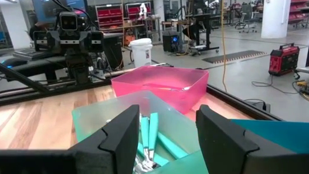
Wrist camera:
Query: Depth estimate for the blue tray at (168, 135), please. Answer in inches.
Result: 15.5 inches
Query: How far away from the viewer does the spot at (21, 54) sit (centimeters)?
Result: 111.2 centimeters
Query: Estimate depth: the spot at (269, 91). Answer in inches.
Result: 99.7 inches
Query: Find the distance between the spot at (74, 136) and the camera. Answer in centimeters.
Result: 43.4 centimeters
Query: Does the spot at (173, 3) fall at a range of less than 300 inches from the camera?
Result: yes
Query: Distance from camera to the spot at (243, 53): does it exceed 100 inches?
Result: yes
